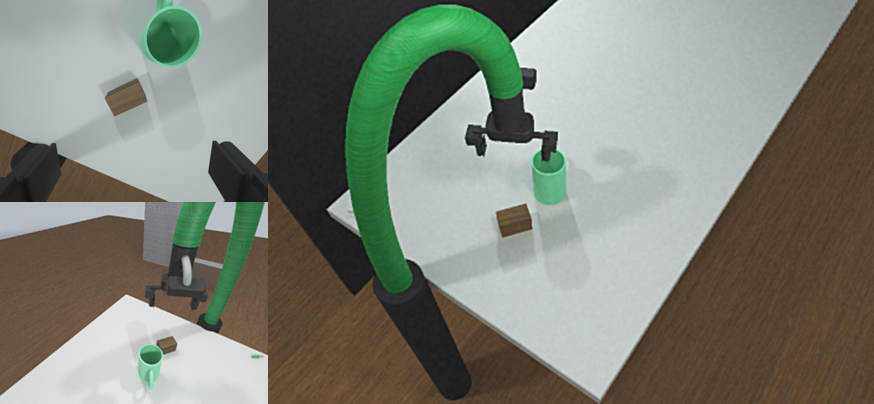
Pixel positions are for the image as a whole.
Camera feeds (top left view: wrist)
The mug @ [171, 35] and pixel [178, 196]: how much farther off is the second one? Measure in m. 0.100
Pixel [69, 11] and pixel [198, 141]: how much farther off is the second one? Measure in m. 0.069
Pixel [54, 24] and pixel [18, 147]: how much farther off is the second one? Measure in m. 0.770
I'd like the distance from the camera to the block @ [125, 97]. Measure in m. 0.270
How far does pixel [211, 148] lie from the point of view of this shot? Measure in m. 0.346
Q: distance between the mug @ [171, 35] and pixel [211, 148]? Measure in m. 0.236
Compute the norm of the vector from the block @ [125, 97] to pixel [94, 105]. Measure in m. 0.079
